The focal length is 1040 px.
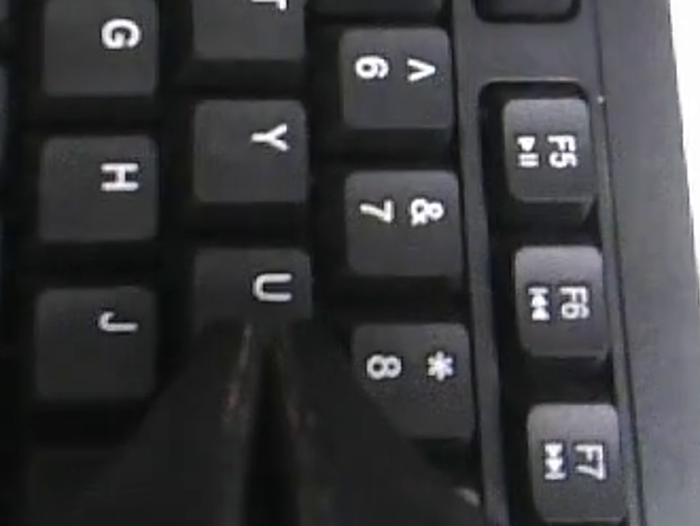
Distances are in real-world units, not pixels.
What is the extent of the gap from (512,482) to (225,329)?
4.4cm

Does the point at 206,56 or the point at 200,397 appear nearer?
the point at 200,397

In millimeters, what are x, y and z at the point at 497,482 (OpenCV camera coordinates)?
(18, 26, 133)

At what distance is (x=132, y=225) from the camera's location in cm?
12.8

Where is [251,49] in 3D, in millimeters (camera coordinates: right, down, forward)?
(-13, -27, 132)

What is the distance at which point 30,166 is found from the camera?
5.07 inches

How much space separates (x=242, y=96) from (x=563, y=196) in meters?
0.043

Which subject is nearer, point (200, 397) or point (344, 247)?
point (200, 397)

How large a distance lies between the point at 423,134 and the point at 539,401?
36mm

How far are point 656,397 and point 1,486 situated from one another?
0.266 feet

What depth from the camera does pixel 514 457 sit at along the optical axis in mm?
134

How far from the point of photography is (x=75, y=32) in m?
0.130

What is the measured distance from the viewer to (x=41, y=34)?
0.129 metres

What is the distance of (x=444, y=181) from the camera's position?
134mm

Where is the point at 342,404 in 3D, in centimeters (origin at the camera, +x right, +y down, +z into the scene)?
(-0.1, 1.3, 9.6)

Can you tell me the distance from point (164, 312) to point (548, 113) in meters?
0.055

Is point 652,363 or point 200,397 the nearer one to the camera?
point 200,397

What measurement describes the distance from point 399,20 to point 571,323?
4.5 centimetres

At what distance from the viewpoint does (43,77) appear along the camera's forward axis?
12.9cm

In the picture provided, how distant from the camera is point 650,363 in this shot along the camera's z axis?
138 mm

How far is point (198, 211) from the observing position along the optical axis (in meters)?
0.129
